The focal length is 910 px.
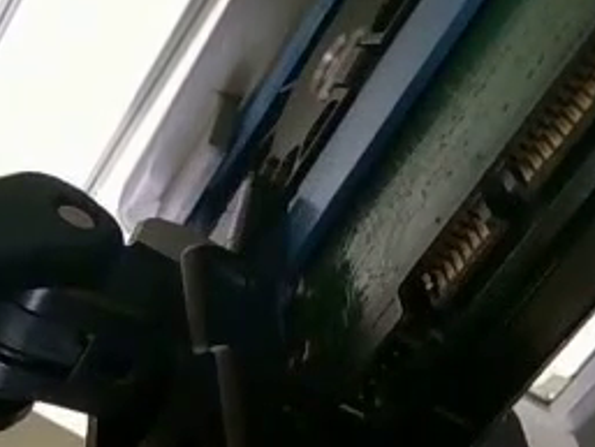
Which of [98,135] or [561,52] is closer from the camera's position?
[561,52]

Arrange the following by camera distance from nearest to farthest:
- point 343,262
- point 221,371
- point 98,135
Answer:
point 221,371
point 343,262
point 98,135

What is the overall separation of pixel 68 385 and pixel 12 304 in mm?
12

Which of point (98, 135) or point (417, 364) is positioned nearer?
point (417, 364)

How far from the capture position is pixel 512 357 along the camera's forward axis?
0.102 meters

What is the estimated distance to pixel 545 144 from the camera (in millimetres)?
98

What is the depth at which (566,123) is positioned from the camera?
0.097 metres

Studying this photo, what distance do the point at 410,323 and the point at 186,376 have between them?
0.088ft

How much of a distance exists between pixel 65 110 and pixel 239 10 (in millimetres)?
53

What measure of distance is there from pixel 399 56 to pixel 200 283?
48mm

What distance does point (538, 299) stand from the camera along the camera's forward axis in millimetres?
100

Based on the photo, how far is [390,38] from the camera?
14.7 centimetres

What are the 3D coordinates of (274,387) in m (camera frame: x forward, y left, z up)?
(0.092, 0.002, -0.017)

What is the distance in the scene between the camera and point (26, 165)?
0.249 meters

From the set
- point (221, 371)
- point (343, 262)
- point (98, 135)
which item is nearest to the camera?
point (221, 371)

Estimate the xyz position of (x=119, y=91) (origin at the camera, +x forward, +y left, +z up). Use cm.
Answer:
(24.0, 4.6, 3.4)

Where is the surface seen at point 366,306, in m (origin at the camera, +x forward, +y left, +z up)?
(0.112, -0.009, -0.010)

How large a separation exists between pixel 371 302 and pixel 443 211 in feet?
0.047

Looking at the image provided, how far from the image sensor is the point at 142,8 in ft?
0.759

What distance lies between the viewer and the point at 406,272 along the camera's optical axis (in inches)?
4.23

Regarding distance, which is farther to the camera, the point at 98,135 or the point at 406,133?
the point at 98,135

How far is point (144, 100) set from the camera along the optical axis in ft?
0.789
